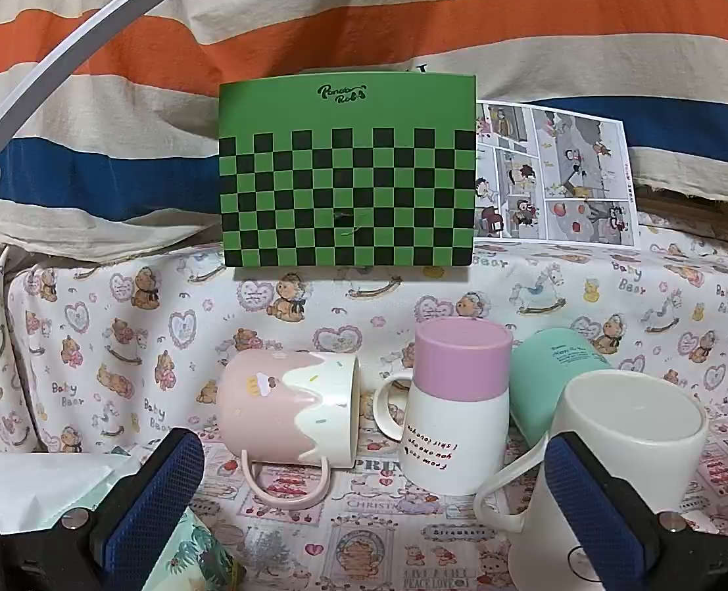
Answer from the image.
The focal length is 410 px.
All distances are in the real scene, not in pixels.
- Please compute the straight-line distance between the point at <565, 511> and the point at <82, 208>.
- 39.6 centimetres
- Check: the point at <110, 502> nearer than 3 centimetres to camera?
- no
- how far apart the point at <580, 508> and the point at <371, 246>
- 21.5 centimetres
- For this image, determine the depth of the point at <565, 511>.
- 8.7 centimetres
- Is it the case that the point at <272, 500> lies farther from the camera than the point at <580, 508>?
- yes
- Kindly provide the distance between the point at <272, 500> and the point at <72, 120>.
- 35.6 centimetres
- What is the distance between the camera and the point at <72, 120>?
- 26.9 centimetres
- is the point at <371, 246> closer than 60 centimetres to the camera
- yes
